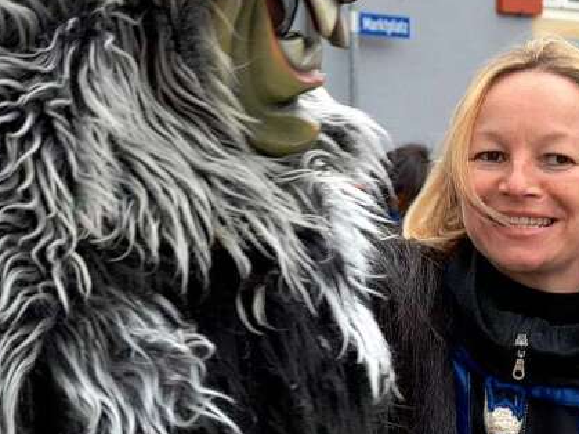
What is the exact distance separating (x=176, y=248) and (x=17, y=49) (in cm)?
24

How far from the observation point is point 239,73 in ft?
5.72

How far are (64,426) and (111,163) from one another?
0.25 m

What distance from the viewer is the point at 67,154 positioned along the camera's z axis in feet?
5.42

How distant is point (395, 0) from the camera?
13.3m

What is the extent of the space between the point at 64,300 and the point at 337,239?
0.37 meters

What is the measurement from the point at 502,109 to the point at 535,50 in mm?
122

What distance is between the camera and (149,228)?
5.45 ft

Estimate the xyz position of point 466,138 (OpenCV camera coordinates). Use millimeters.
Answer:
(253, -112, 2550)

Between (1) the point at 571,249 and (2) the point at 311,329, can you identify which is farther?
(1) the point at 571,249

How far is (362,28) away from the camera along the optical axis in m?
12.6

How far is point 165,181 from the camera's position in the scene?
167cm

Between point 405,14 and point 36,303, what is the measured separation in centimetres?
1194

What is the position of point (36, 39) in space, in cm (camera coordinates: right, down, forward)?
(-24, -17, 168)

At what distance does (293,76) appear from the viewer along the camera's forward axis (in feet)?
5.80

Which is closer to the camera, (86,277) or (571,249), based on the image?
(86,277)

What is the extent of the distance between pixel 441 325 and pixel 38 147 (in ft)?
3.16

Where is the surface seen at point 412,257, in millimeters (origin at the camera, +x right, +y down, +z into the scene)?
(167, 55, 2424)

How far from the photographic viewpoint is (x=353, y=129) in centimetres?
196

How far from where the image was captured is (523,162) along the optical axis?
247 centimetres

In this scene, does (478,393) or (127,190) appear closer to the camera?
(127,190)
